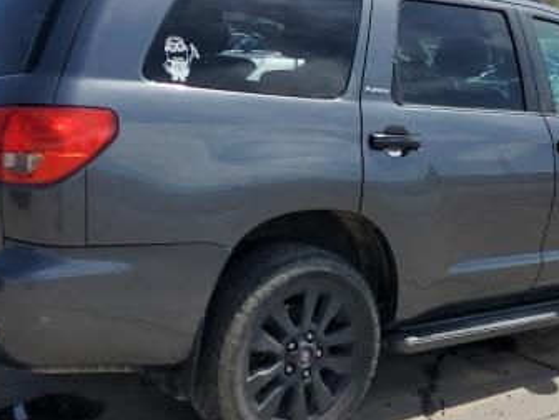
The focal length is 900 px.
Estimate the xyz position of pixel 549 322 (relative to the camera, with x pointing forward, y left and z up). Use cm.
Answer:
(441, -133, -55)

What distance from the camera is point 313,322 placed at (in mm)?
3626

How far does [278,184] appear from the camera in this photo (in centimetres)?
332

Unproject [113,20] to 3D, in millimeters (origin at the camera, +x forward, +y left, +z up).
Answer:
(3090, 562, 643)

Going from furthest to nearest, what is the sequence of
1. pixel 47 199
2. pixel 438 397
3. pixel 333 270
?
pixel 438 397 > pixel 333 270 > pixel 47 199

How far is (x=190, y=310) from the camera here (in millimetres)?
3221

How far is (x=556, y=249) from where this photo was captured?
4398 millimetres

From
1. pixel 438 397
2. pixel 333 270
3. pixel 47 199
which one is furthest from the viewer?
pixel 438 397

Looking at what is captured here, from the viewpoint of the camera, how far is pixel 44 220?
116 inches

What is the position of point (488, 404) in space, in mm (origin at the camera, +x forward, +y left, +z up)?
(4348, -1008, -935)

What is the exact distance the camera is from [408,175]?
3681 mm

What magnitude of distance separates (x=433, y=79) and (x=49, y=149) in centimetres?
176

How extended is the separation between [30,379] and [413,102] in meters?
2.22

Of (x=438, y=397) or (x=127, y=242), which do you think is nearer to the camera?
(x=127, y=242)

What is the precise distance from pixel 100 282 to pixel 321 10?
1.42 metres

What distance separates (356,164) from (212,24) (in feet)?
2.54

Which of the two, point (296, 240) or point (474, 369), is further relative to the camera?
point (474, 369)

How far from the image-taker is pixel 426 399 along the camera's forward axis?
172 inches

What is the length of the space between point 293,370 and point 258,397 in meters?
0.18

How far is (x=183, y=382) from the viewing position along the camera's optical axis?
11.2 feet

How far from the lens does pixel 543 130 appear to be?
4.25 m

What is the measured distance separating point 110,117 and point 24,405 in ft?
5.55

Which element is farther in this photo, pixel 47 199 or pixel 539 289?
pixel 539 289
